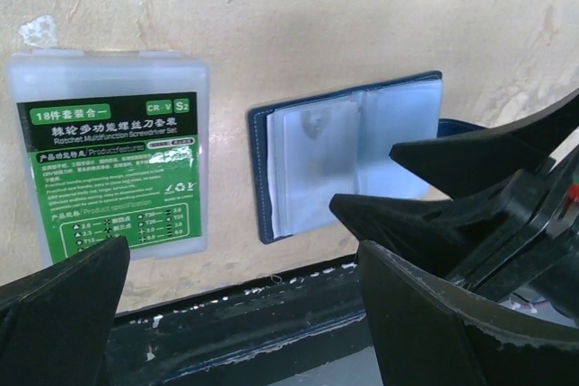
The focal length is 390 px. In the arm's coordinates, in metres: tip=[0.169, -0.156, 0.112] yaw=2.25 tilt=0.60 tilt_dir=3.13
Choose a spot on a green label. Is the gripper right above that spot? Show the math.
Green label: pixel (114, 162)
Where the gripper would land: (196, 187)
Offset right in the picture ≈ -0.038 m
Offset up in the picture ≈ 0.019 m
Picture right, in the arm's axes = (cos(yaw), sin(yaw)) = (cos(2.25), sin(2.25)) = (-0.628, 0.778)
Picture up, in the arm's axes = (-sin(yaw), cos(yaw)) = (-0.778, -0.628)
Move = offset right × picture right + offset up × picture up = -0.038 × (-0.628, 0.778) + 0.019 × (-0.778, -0.628) = (0.009, -0.041) m
Target = tip + move = (0.169, -0.156) + (0.009, -0.041) = (0.178, -0.197) m
Distance to move = √(0.009² + (-0.041)²) = 0.042 m
Lined up (within 0.02 m)? 0.042 ≥ 0.02, so no
